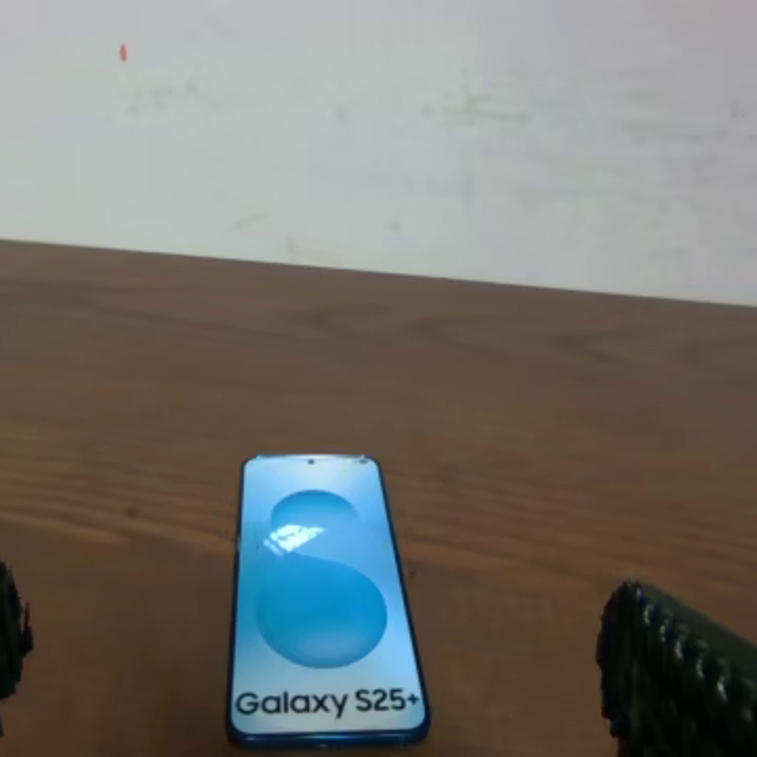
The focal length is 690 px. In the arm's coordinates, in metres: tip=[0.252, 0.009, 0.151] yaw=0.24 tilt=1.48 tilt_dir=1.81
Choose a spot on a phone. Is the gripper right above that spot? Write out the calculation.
Phone: at (322, 661)
Going straight down, the gripper lands: below the picture
Error right in the picture ~ 0.015 m
Error up in the picture ~ 0.106 m
Picture right, in the arm's axes = (cos(yaw), sin(yaw)) = (cos(0.24), sin(0.24)) = (0.971, 0.238)
Picture up, in the arm's axes = (-sin(yaw), cos(yaw)) = (-0.238, 0.971)
Move = error right * picture right + error up * picture up = 0.015 * (0.971, 0.238) + 0.106 * (-0.238, 0.971) = (-0.011, 0.106) m
New position = tip + move = (0.252, 0.009) + (-0.011, 0.106) = (0.241, 0.115) m
Length of the move = sqrt((-0.011)**2 + 0.106**2) = 0.107 m
Lined up (within 0.02 m)? 0.107 >= 0.02, so no
